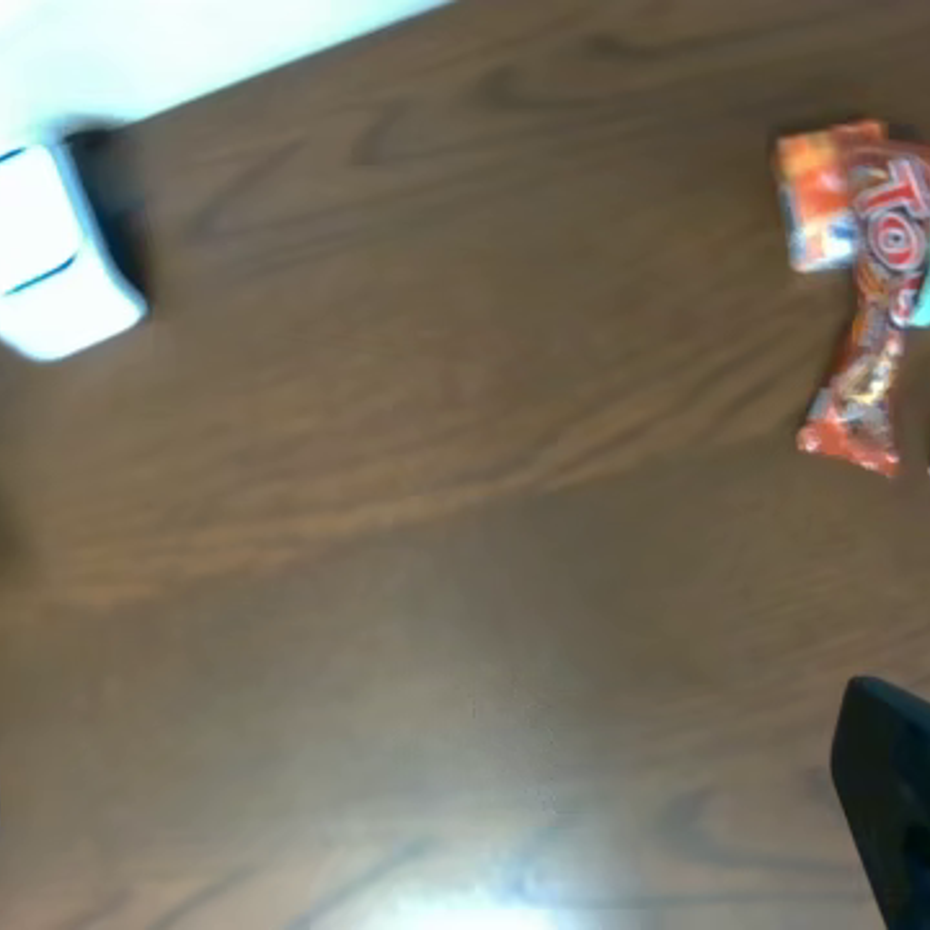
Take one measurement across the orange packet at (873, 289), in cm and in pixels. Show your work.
Real size ≈ 16.9 cm
Endpoints: (846, 457), (897, 143)
Apparent size = √((897 − 846)² + (457 − 143)²) = 318 px
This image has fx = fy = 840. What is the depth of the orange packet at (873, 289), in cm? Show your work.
Depth = focal length × real size ÷ apparent size = 840 × 16.9 ÷ 318 = 44.6 cm
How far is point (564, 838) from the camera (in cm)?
47.1
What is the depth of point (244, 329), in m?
0.582
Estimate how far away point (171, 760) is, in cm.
53.9
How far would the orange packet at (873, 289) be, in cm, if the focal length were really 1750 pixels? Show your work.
Depth = focal length × real size ÷ apparent size = 1750 × 16.9 ÷ 318 = 93.0 cm
